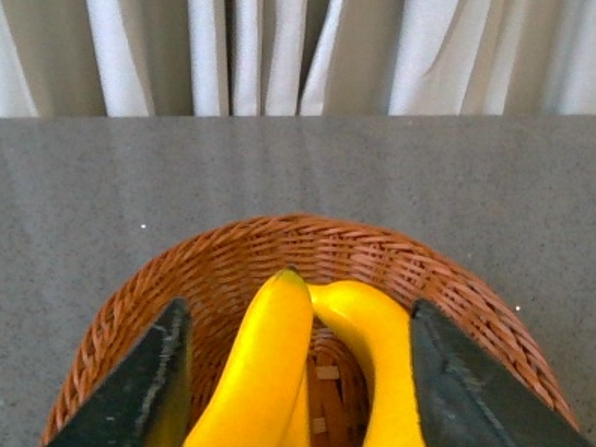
[request] Find the depth of point (x=106, y=217). In cm, please.
[reply] roughly 50.6 centimeters
[request] distance from camera to point (x=446, y=48), in cm?
[reply] roughly 60.4 centimeters
[request] What's the 3D distance point (x=106, y=217) to point (x=569, y=270), in cm?
[reply] roughly 37.3 centimeters
[request] Along the viewing direction, how far away is point (x=569, y=270), in cm?
[reply] roughly 46.9 centimeters
